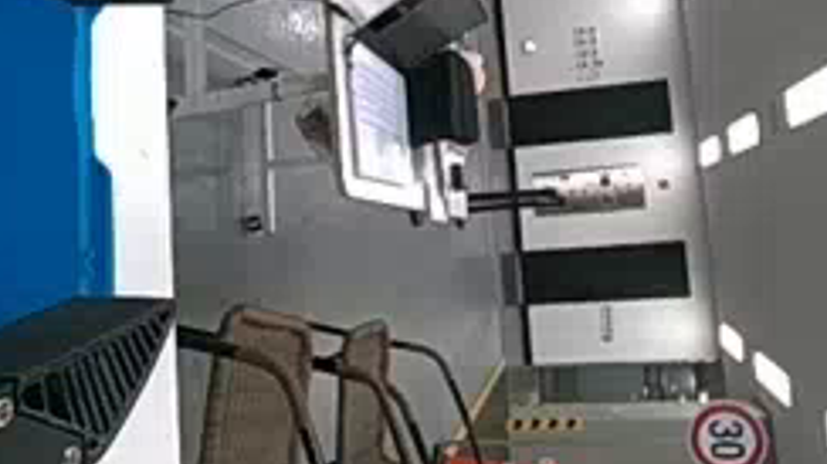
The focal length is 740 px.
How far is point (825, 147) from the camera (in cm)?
504.8
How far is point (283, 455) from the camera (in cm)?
153.3
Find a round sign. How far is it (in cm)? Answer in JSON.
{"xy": [727, 428], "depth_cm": 447.5}
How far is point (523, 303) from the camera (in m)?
9.186
